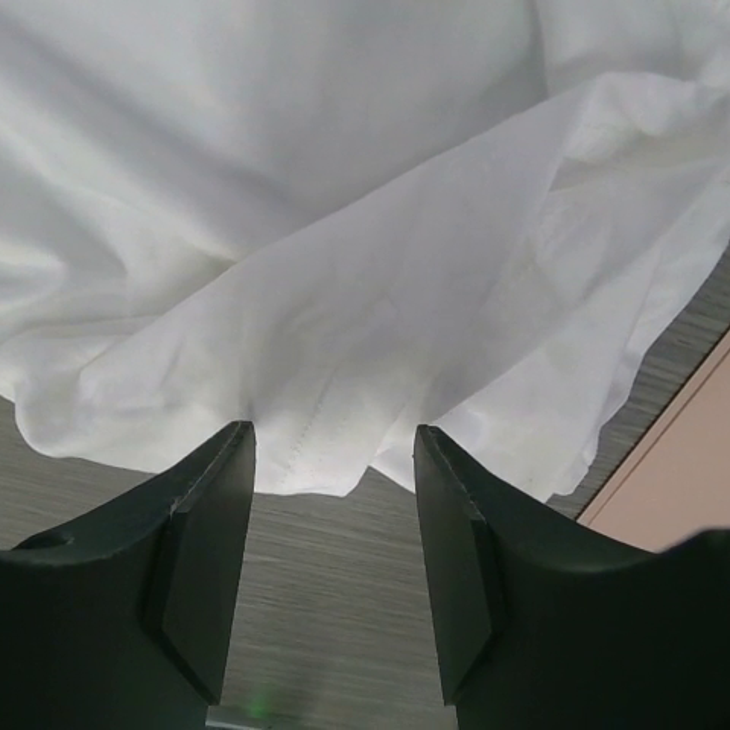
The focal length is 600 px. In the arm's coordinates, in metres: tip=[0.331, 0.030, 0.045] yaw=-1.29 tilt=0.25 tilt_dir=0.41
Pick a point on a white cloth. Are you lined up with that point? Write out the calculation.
White cloth: at (338, 224)
Where the gripper would land: (333, 420)
Offset right in the picture: about 0.001 m
Offset up in the picture: about 0.049 m
Picture right, in the arm's axes = (cos(yaw), sin(yaw)) = (cos(-1.29), sin(-1.29)) = (0.277, -0.961)
Picture up, in the arm's axes = (-sin(yaw), cos(yaw)) = (0.961, 0.277)
Move = offset right * picture right + offset up * picture up = 0.001 * (0.277, -0.961) + 0.049 * (0.961, 0.277) = (0.047, 0.013) m
Goal = tip + move = (0.331, 0.030) + (0.047, 0.013) = (0.378, 0.043) m
Length of the move = sqrt(0.047^2 + 0.013^2) = 0.049 m
Lined up (within 0.02 m)? 0.049 >= 0.02, so no
